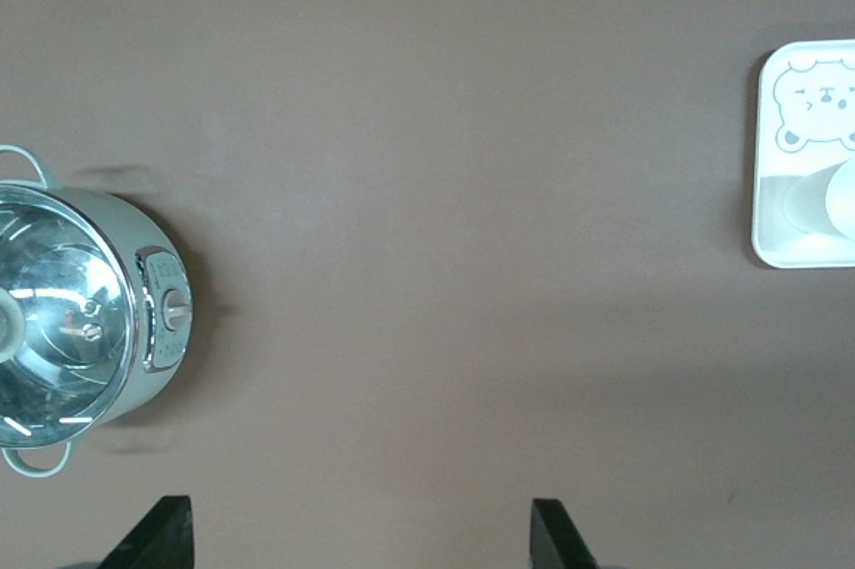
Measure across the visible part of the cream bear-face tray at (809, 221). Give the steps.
True size ≈ 22.2 cm
Edge pixels: (809, 42), (809, 267)
Size in pixels = 267 − 42 = 225 px
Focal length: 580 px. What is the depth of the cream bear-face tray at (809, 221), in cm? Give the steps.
Distance from the camera = focal length × true size / size in pixels = 580 × 22.2 / 225 = 57.2 cm
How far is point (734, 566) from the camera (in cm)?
63.5
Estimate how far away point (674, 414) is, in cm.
61.9
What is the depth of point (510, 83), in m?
0.59
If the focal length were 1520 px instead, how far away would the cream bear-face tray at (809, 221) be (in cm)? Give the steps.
Distance from the camera = focal length × true size / size in pixels = 1520 × 22.2 / 225 = 150.0 cm
